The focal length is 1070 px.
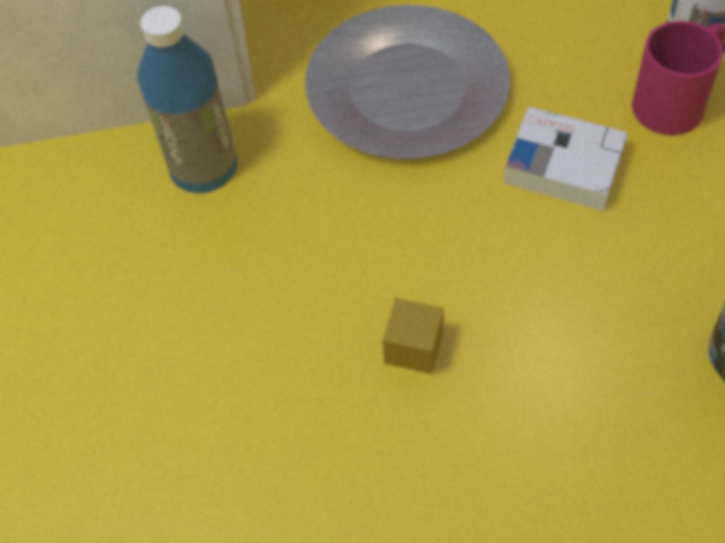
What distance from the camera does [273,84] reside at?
1.01 m

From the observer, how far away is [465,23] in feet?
3.34

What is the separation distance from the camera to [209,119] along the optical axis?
0.88 m

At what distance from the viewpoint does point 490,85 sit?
978 mm

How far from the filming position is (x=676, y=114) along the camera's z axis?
925 mm

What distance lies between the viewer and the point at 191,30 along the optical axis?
2.976ft

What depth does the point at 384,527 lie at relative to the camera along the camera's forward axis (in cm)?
77.8
